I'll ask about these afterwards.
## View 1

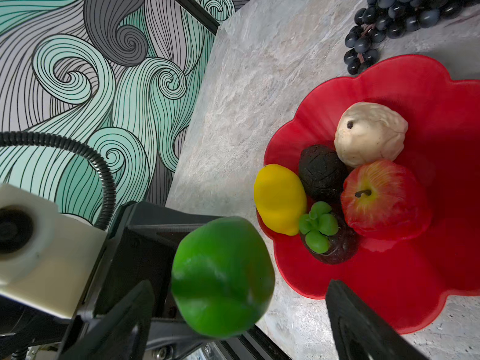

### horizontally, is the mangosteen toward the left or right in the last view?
right

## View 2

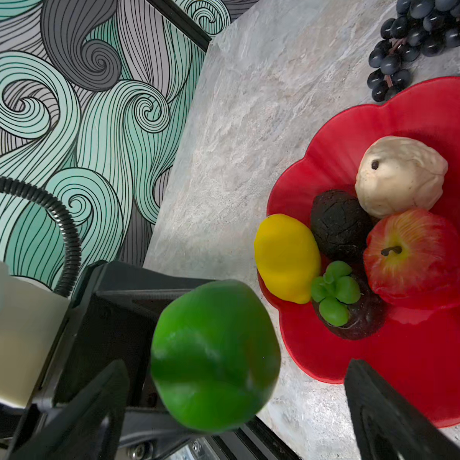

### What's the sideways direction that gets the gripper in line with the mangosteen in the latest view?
right

